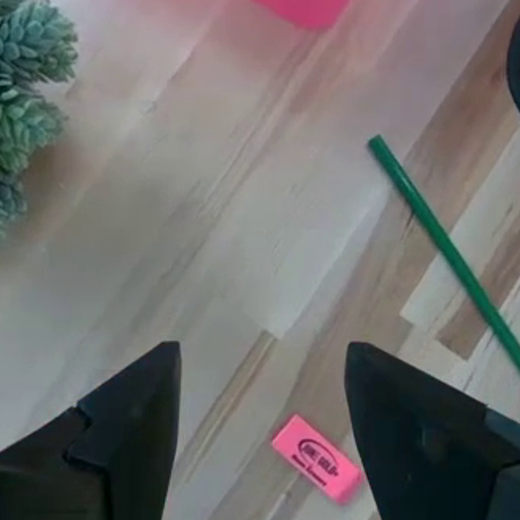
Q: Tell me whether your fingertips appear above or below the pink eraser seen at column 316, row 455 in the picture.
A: Above
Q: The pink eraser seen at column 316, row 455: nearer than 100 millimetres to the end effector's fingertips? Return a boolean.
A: False
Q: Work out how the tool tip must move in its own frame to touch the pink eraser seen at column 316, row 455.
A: Right: 37 millimetres, down: 122 millimetres and forward: 123 millimetres
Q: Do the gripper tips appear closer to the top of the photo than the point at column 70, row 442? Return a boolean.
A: True
